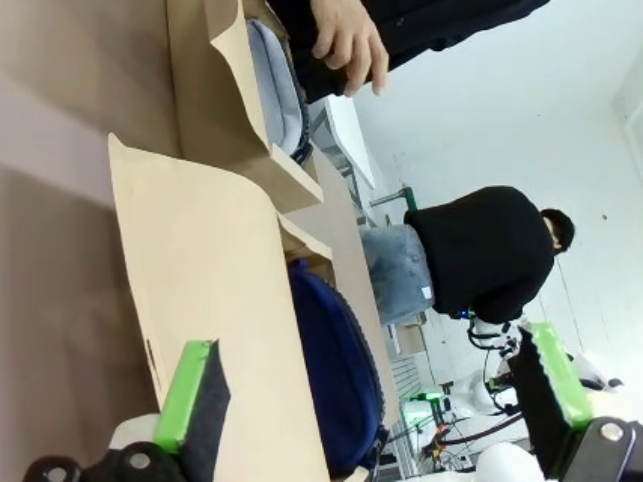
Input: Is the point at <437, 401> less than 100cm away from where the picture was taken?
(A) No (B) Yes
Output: A
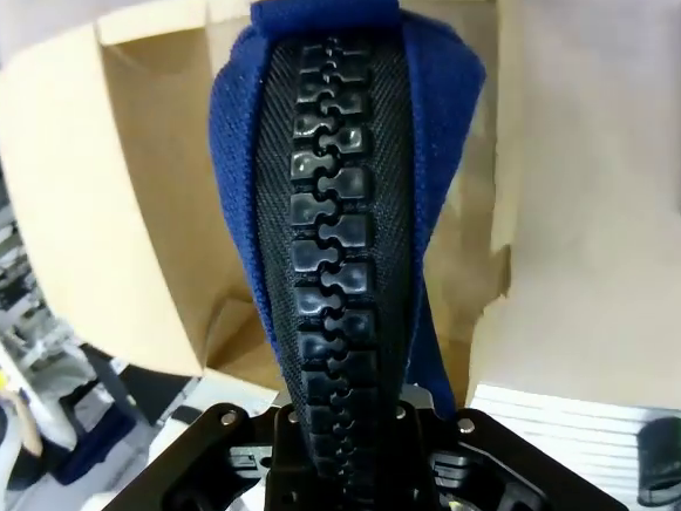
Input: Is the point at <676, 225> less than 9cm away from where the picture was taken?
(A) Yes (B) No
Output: B
